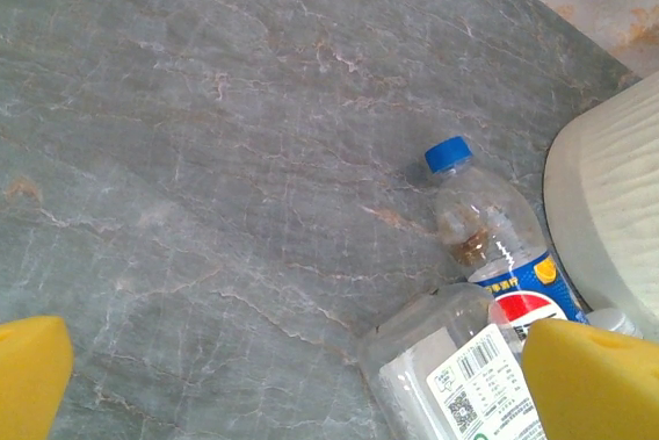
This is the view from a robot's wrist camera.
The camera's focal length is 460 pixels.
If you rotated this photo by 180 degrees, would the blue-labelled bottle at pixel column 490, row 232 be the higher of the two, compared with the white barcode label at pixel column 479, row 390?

no

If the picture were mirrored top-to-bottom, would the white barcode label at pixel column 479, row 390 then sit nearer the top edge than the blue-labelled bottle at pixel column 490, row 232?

yes

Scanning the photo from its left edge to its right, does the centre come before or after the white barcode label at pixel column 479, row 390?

before

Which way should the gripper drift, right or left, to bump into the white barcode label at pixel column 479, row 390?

right

